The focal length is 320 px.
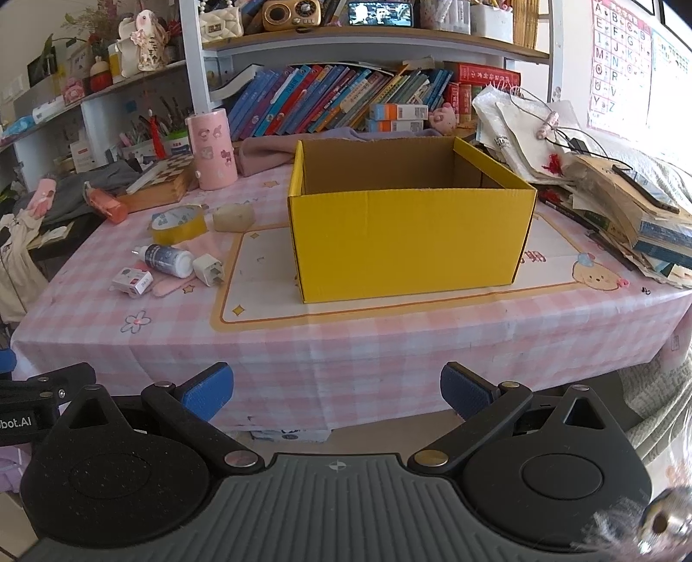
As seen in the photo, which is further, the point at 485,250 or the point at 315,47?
the point at 315,47

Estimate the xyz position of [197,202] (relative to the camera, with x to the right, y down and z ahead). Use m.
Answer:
(-0.261, -0.161, 0.557)

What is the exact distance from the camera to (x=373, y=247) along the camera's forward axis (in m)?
0.282

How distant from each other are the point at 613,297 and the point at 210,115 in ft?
2.321

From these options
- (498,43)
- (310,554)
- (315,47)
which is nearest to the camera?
(310,554)

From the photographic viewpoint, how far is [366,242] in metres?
0.278

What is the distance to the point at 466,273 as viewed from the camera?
30.9cm

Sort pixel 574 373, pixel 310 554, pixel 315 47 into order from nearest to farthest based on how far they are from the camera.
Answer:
pixel 310 554, pixel 574 373, pixel 315 47

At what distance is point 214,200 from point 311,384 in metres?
0.404

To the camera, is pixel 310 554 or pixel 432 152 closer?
pixel 310 554

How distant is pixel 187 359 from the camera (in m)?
0.295

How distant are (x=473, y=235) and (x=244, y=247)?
282 millimetres

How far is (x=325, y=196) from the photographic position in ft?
0.813

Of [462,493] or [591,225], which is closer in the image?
[462,493]

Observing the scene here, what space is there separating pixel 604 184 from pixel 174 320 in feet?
2.171

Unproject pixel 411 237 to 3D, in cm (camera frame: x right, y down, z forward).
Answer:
(6.6, -4.5, 27.7)

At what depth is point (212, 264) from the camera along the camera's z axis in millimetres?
343

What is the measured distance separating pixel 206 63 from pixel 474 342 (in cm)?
82.4

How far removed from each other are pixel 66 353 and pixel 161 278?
6.53 inches

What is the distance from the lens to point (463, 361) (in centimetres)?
31.6

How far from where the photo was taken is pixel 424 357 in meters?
0.306

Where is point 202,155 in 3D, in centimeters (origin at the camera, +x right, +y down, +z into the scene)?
(-25.7, -25.7, 55.1)

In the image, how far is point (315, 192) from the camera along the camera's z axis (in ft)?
1.496
